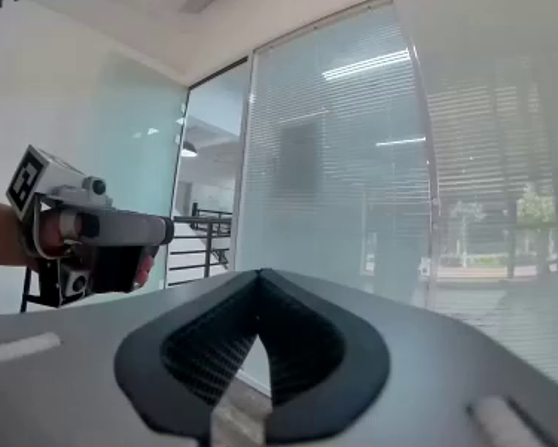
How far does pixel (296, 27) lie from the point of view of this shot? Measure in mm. 1082 mm
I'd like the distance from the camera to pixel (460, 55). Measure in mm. 637 mm
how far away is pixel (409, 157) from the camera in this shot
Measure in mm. 845 mm
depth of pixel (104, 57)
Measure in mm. 1184 mm
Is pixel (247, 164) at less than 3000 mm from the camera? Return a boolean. true
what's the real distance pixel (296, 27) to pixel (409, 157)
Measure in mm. 1088 mm
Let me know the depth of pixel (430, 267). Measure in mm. 820 mm
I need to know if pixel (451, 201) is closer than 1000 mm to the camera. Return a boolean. true
